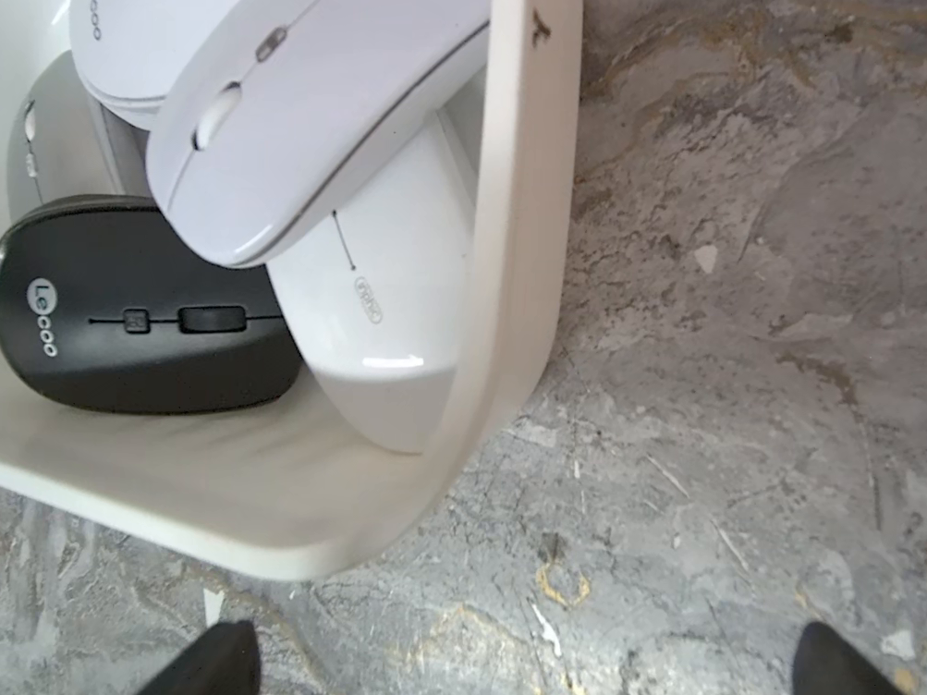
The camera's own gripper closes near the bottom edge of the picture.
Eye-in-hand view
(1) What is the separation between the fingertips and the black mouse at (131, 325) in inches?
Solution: roughly 5.5 in
